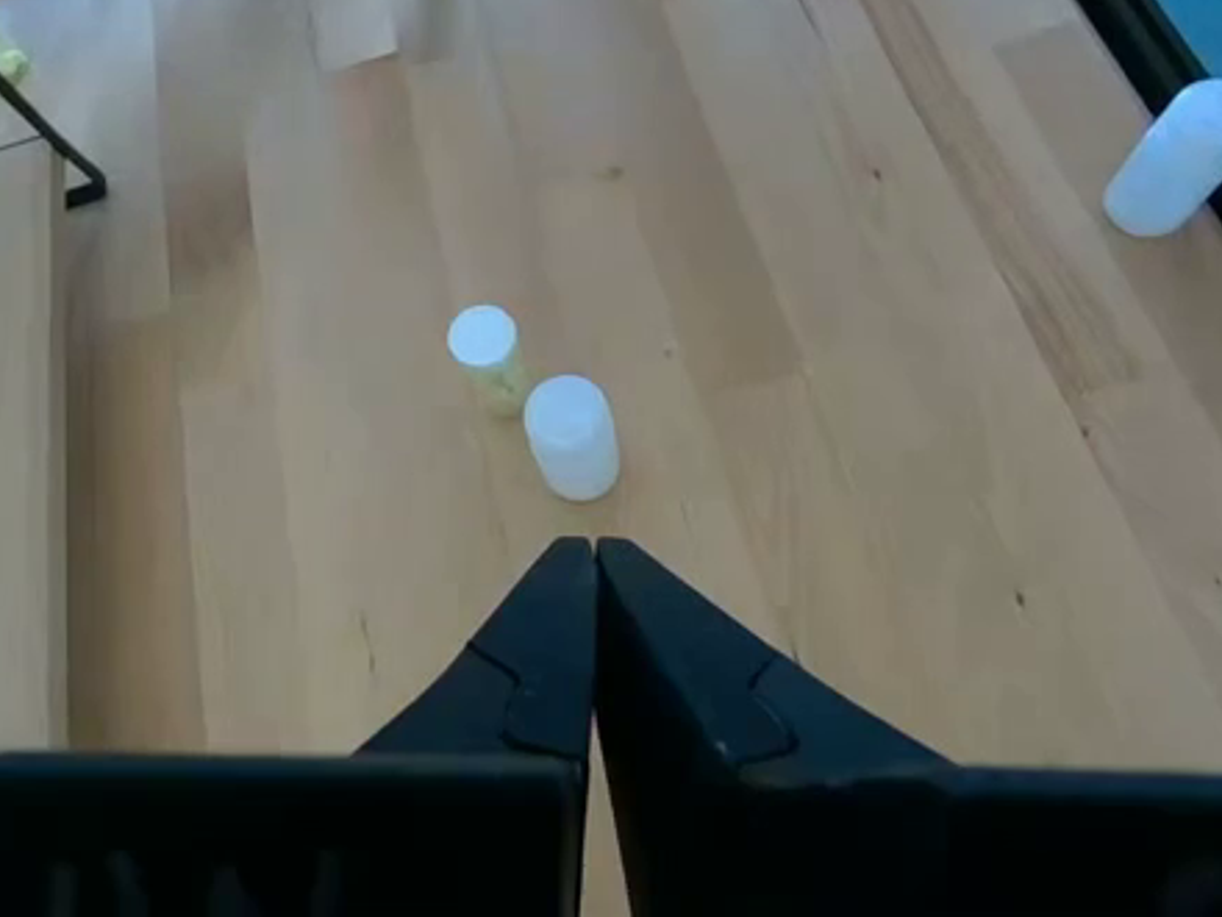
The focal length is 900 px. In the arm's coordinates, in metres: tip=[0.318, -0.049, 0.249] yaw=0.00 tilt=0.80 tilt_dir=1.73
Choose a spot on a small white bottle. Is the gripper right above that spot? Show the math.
Small white bottle: pixel (1198, 140)
Going straight down, the gripper lands at: (652, 761)
Error right in the image ≈ 0.224 m
Error up in the image ≈ 0.211 m
Image right, in the arm's axes = (cos(yaw), sin(yaw)) = (cos(0.00), sin(0.00)) = (1.000, 0.000)
Image up, in the arm's axes = (-sin(yaw), cos(yaw)) = (0.000, 1.000)
Move = error right · image right + error up · image up = 0.224 · (1.000, 0.000) + 0.211 · (0.000, 1.000) = (0.224, 0.211) m
Target = tip + move = (0.318, -0.049) + (0.224, 0.211) = (0.542, 0.162) m
Distance to move = √(0.224² + 0.211²) = 0.308 m
Lined up (within 0.02 m)? 0.308 ≥ 0.02, so no
